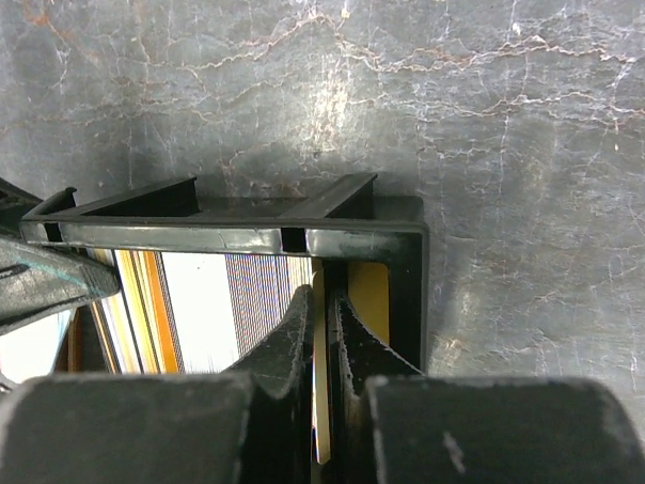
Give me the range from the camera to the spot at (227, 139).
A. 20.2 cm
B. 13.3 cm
A
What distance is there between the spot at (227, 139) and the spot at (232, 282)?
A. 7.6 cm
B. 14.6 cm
A
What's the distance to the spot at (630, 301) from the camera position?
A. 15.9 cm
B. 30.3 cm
A
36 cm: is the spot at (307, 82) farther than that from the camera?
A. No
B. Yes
A
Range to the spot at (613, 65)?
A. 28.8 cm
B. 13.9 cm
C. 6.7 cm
B
